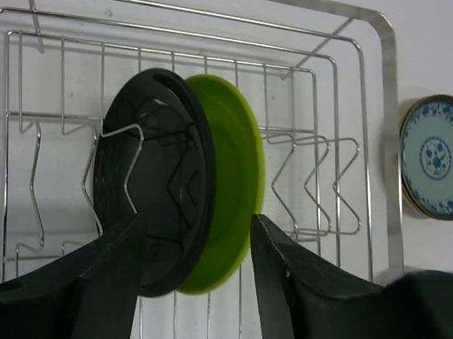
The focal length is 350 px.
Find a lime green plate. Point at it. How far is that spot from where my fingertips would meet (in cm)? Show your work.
Where the fingertips would meet: pixel (195, 217), depth ≈ 14.9 cm
Lime green plate: pixel (238, 143), depth ≈ 19.8 cm
Forward = object depth - fingertip depth = 19.8 - 14.9 = 4.9 cm
Right of the fingertips ≈ 2.3 cm
Down from the fingertips ≈ -3.7 cm
Distance = √(forward² + right² + down²) = √(4.9² + 2.3² + (-3.7)²) = 6.6 cm
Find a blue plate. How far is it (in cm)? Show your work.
Pixel: (444, 148)
Opposite edges: (445, 96), (445, 219)
Size in the image = 219 - 96 = 123 px
True size ≈ 14.5 cm
Depth = focal length × true size / size in the image = 350 × 14.5 / 123 = 41.3 cm
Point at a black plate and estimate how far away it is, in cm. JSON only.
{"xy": [168, 127], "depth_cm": 21.9}
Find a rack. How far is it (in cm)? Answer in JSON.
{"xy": [315, 160], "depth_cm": 36.4}
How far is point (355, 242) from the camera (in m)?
0.376
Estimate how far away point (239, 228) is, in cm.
18.8
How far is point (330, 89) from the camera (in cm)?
37.8
